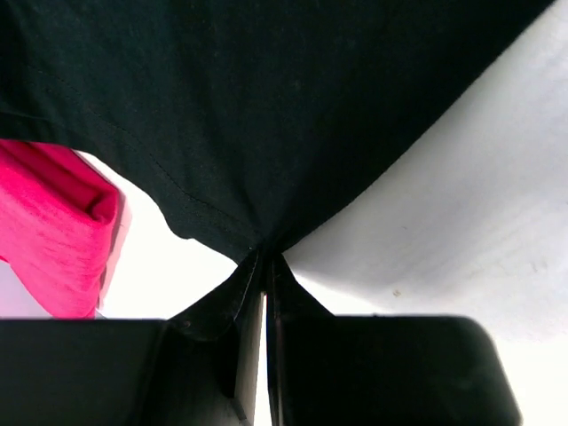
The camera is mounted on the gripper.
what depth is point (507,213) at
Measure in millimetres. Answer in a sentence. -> From the lens, point (507,213) is about 89 mm away.
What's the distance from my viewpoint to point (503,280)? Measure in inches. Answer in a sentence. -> Looking through the camera, point (503,280) is about 4.0 in away.
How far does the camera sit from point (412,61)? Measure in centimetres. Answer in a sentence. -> From the lens, point (412,61) is about 7.7 cm away.
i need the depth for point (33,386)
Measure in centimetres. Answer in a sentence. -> Relative to the camera, point (33,386) sits at a depth of 2.9 cm.
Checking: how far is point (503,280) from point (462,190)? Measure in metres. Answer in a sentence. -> The straight-line distance between point (503,280) and point (462,190) is 0.033 m.
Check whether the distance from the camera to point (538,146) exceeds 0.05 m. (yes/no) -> Yes
